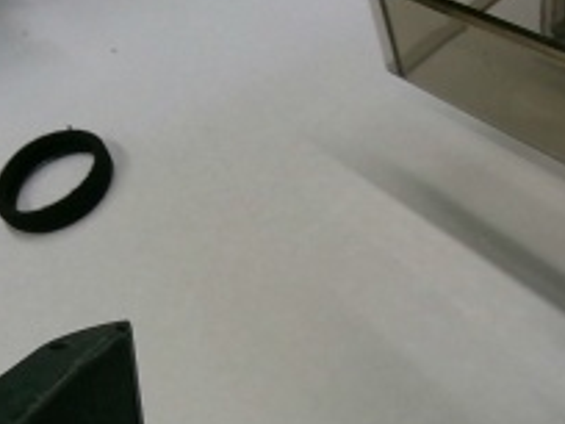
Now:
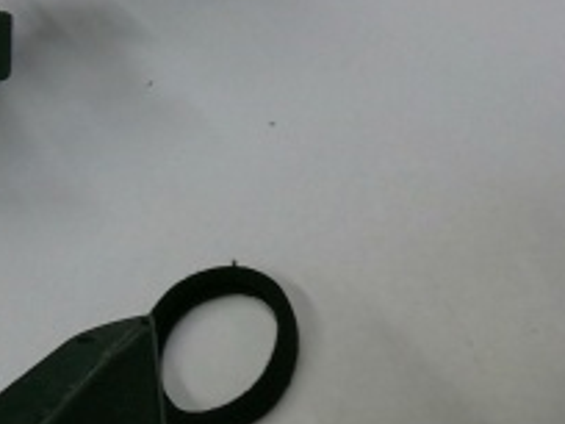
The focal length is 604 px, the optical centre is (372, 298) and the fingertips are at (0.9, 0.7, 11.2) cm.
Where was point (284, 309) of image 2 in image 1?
[101, 151]
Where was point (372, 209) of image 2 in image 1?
[175, 93]
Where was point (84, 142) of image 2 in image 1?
out of view
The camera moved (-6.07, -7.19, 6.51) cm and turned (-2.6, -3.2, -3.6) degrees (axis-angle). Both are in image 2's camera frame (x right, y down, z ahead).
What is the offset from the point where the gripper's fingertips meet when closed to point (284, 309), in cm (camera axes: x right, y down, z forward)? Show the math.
Same point in image 1: (101, 151)
Lens distortion: small
Corrected for the turn = (101, 151) rotated by (2.6, 3.2, 3.6) degrees = (148, 110)
Parallax in y = 110 - 309 = -199 px
Pixels from centre = 110 - 298 = -188 px
Depth = (focal length * move down - pixels from centre * move ahead) / parallax = (604 * (-7.19) - (-188) * 6.51) / (-199) = (-4342.76 - (-1223.88)) / (-199) = -3118.88 / (-199) = 15.7 cm
Right of the camera = (x - centre x) * depth / focal length = (284 - 372) * 15.7 / 604 = -2.3 cm
Down from the camera = (y - centre y) * depth / focal length = (309 - 298) * 15.7 / 604 = 0.3 cm
Offset = (right, down, depth) - fingertips = (-2.3, 0.3, 15.7) - (0.9, 0.7, 11.2) = (-3.2, -0.4, 4.5) cm
Would the fingertips close on that exact spot? no
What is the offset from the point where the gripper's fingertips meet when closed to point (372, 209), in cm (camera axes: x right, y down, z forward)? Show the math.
Same point in image 1: (175, 93)
Lens distortion: small
Corrected for the turn = (175, 93) rotated by (2.6, 3.2, 3.6) degrees = (223, 54)
Parallax in y = 54 - 209 = -155 px
Pixels from centre = 54 - 298 = -244 px
Depth = (focal length * move down - pixels from centre * move ahead) / parallax = (604 * (-7.19) - (-244) * 6.51) / (-155) = (-4342.76 - (-1588.44)) / (-155) = -2754.32 / (-155) = 17.8 cm
Right of the camera = (x - centre x) * depth / focal length = (372 - 372) * 17.8 / 604 = 0.0 cm
Down from the camera = (y - centre y) * depth / focal length = (209 - 298) * 17.8 / 604 = -2.6 cm
Offset = (right, down, depth) - fingertips = (0.0, -2.6, 17.8) - (0.9, 0.7, 11.2) = (-0.9, -3.3, 6.6) cm
Would the fingertips close on that exact spot? no
